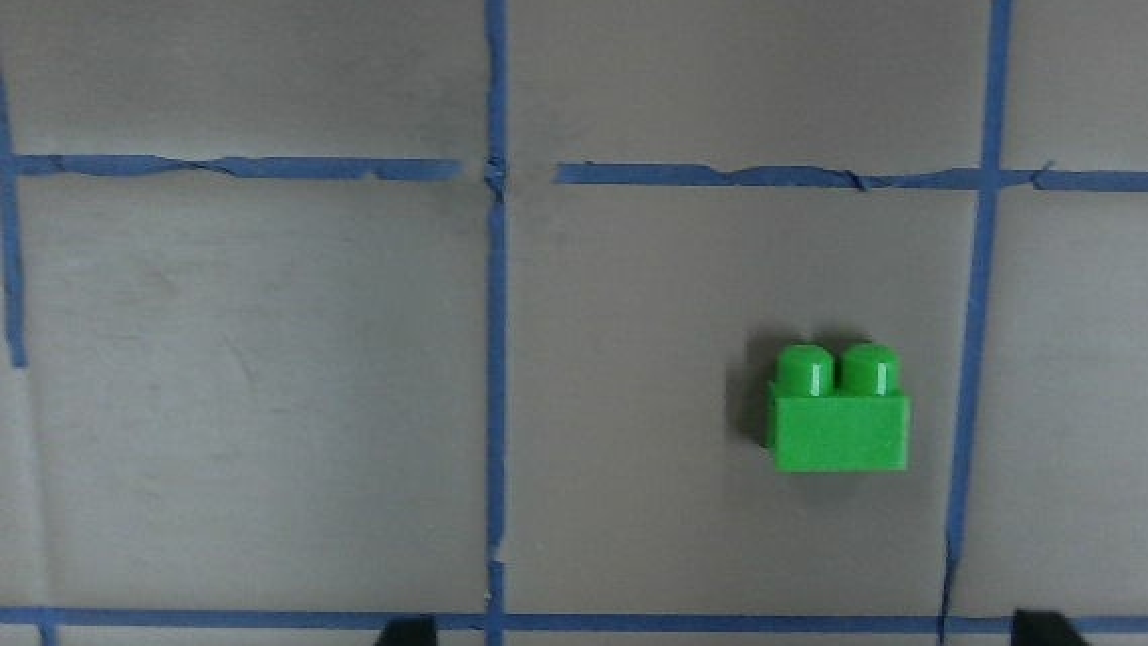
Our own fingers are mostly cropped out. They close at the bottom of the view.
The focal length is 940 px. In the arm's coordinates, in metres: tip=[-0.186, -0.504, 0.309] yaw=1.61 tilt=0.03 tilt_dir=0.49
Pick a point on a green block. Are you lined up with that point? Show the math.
Green block: pixel (828, 428)
Going straight down, the gripper lands at: (668, 331)
Error right in the image: about 0.074 m
Error up in the image: about -0.044 m
Image right, in the arm's axes = (cos(yaw), sin(yaw)) = (cos(1.61), sin(1.61)) = (-0.039, 0.999)
Image up, in the arm's axes = (-sin(yaw), cos(yaw)) = (-0.999, -0.039)
Move = error right * image right + error up * image up = 0.074 * (-0.039, 0.999) + (-0.044) * (-0.999, -0.039) = (0.041, 0.076) m
Target = tip + move = (-0.186, -0.504) + (0.041, 0.076) = (-0.145, -0.428) m
Length of the move = sqrt(0.041^2 + 0.076^2) = 0.086 m
Lined up (within 0.02 m)? 0.086 >= 0.02, so no
